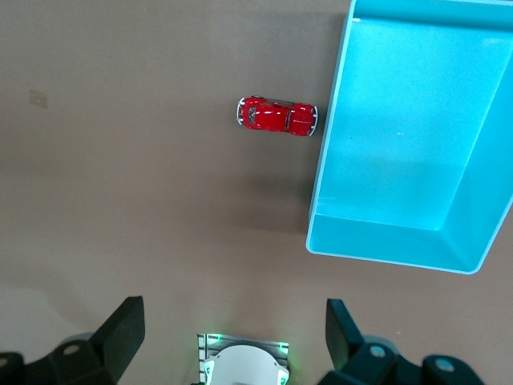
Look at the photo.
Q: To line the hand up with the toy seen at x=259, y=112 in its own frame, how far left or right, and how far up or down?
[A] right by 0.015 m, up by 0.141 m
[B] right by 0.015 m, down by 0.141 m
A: [A]
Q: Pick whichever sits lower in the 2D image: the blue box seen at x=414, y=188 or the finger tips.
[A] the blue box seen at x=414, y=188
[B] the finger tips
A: [B]
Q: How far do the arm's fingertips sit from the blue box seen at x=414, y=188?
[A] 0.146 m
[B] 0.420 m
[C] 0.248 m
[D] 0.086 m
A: [B]
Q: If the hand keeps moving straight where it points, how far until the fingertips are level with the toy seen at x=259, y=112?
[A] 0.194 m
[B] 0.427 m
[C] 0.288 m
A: [C]
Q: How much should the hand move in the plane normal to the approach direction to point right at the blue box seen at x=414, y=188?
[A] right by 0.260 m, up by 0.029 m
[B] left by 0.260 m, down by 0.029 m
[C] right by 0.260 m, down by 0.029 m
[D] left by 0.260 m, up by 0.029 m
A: [A]
